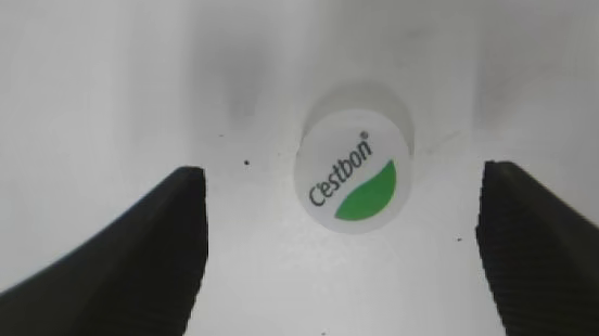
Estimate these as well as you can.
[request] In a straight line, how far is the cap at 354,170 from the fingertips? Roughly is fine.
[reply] From the fingertips, the distance to the cap at 354,170 comes to 15 mm.
